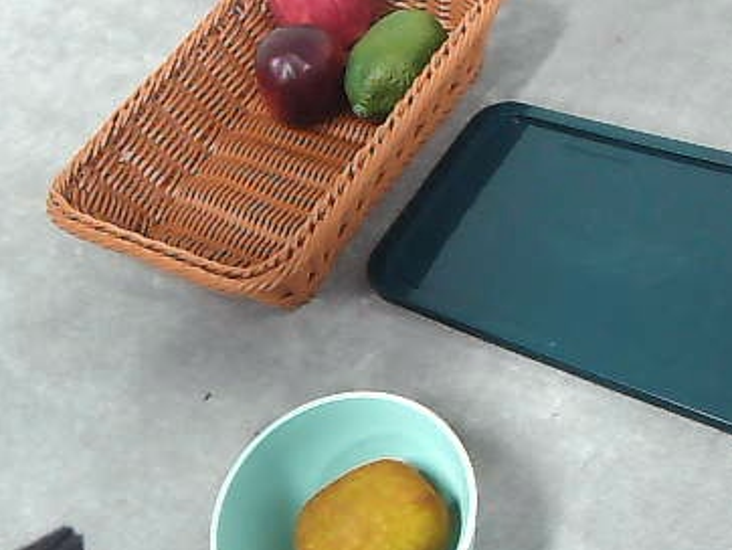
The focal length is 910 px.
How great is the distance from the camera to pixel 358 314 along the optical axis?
1.726 ft

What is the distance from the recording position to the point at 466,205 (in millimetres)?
549

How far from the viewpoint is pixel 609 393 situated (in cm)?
44.8

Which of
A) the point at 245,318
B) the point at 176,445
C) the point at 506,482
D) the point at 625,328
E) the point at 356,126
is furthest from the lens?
the point at 356,126

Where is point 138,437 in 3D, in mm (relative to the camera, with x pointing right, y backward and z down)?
(-128, -518, 92)

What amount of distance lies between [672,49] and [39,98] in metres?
0.485

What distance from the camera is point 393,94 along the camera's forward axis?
1.857ft

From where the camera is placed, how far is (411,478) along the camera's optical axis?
1.338 ft

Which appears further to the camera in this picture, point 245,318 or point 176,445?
point 245,318

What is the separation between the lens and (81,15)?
2.670 feet

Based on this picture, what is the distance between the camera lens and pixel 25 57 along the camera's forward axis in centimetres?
79.7

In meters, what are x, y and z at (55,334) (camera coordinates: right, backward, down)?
(-0.195, -0.587, 0.038)

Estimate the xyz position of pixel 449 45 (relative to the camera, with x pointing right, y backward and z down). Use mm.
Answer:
(50, -549, -136)

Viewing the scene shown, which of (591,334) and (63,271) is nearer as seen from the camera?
(591,334)

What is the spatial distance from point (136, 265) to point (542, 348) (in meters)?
0.279

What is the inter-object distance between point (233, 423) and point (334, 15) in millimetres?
281

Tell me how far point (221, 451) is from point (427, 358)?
4.85 inches

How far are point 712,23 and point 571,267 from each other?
212mm

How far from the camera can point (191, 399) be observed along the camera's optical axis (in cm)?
52.4

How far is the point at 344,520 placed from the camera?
1.305 feet

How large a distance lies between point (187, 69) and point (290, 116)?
0.265 feet

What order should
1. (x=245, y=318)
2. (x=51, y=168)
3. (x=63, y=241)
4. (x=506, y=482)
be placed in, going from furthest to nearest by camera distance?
(x=51, y=168), (x=63, y=241), (x=245, y=318), (x=506, y=482)

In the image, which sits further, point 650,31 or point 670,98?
point 650,31
